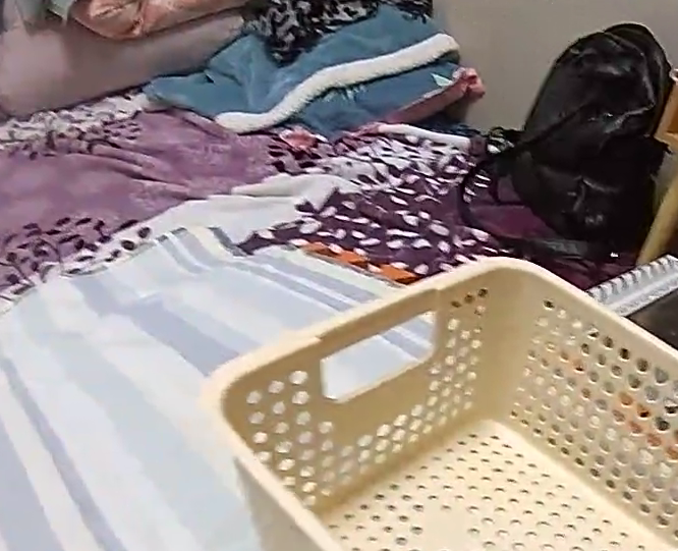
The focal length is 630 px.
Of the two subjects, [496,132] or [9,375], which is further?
[496,132]

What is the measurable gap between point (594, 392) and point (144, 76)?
118.9 centimetres

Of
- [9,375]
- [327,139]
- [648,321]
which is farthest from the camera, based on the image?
[327,139]

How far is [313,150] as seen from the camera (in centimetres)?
100.4

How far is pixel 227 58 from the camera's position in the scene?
1.25 meters

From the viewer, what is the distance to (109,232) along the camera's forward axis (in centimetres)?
77.7

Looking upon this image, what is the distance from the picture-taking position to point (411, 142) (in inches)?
42.65

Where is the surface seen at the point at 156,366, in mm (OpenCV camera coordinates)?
(-131, 57, 431)

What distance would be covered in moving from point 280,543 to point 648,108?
0.71 m

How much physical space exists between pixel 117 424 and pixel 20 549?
10.5 centimetres

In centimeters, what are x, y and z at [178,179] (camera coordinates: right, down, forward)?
(-23.6, -14.5, 89.0)

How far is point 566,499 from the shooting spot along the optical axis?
1.012 ft

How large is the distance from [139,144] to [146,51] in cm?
32.5

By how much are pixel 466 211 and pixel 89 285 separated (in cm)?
49.2

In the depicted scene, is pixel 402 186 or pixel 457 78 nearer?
pixel 402 186

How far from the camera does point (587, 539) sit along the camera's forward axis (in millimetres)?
285

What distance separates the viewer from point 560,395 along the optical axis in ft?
1.04

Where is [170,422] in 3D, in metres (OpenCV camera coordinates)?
(-0.107, 0.084, 0.372)

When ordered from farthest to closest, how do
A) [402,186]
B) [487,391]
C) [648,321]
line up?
1. [402,186]
2. [648,321]
3. [487,391]

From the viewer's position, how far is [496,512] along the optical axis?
0.997ft

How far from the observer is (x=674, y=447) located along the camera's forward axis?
0.859 feet

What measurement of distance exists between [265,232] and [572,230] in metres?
0.39

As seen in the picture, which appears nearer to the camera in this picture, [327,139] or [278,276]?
[278,276]
